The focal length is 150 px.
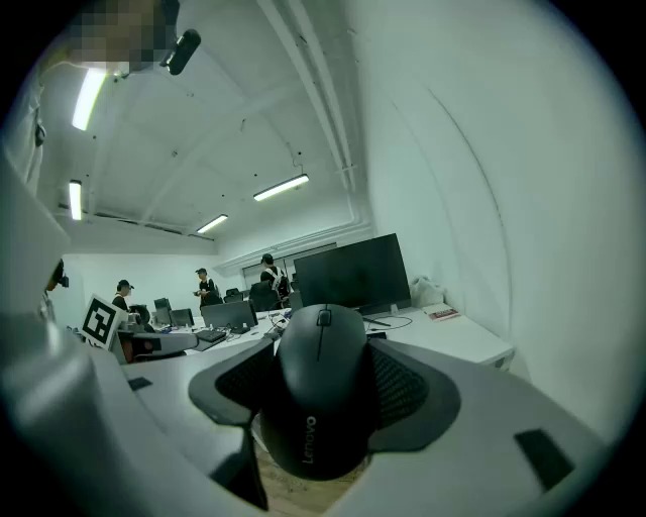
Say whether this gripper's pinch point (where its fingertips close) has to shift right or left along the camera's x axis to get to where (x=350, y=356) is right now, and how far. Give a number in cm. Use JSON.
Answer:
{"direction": "right", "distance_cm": 2.5}

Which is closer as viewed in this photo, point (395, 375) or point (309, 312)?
point (395, 375)

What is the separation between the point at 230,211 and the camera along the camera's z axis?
361.8 cm

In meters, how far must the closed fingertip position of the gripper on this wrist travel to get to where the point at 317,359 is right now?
0.023

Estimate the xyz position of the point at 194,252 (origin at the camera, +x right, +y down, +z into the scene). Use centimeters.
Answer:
(-391.6, -28.1, 382.5)

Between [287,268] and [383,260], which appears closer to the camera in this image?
[383,260]

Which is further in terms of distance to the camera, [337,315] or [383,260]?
[383,260]

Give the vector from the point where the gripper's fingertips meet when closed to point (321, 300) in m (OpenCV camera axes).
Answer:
(-0.004, 0.164, 0.742)

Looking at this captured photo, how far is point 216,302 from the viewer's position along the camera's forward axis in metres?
2.179

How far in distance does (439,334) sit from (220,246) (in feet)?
18.398

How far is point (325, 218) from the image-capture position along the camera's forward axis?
3.523 m

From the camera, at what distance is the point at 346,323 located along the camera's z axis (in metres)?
0.102

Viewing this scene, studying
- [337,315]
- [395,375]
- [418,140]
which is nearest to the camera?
[395,375]

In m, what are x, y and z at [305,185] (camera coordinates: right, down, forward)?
(-0.432, -1.831, 3.397)

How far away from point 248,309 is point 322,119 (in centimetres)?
221.3

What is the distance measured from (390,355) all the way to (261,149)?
3.081m

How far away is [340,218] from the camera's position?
3433 mm

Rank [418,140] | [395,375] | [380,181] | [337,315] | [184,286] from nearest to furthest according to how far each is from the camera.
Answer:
[395,375], [337,315], [418,140], [380,181], [184,286]

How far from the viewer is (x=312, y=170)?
2.962 meters

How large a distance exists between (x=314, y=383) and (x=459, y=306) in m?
0.862

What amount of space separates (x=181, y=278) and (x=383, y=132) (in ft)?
17.052

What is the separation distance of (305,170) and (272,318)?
2.939 meters

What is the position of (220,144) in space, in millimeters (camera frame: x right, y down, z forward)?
(-1623, -1852, 1787)

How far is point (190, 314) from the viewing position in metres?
1.452

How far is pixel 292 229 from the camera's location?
12.293 feet

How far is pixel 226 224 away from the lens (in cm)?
419.1

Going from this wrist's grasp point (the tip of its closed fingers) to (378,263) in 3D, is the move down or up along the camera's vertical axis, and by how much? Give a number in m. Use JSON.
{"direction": "up", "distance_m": 0.048}
